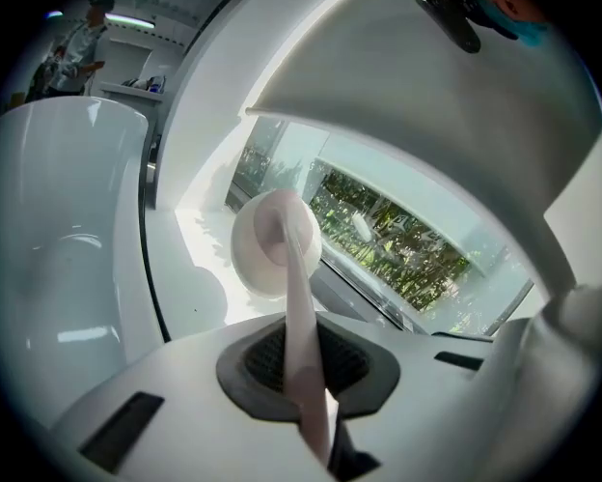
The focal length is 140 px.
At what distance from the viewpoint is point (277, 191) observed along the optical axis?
15.8cm

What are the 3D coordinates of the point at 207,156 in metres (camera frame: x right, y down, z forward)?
(-0.241, -0.217, 0.312)

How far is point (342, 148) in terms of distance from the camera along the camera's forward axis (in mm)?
501

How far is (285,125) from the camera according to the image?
1.979 feet

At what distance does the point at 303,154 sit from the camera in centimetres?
58.3

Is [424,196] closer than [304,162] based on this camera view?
Yes

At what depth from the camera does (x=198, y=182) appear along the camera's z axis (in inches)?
13.13

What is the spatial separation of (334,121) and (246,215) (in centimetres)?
18.5

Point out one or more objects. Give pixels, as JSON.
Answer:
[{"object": "thin handle", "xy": [296, 313]}]

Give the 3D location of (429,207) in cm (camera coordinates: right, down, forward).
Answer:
(40.7, -10.8, 36.5)

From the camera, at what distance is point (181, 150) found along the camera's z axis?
0.26 metres

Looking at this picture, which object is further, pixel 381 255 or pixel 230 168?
pixel 381 255

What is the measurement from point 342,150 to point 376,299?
1.758 feet

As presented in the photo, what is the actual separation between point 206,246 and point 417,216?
60.1cm

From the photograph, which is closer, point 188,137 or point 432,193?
point 188,137

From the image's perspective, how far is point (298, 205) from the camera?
0.16 m

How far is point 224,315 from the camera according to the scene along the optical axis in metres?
0.20

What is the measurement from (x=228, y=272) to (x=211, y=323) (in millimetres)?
108
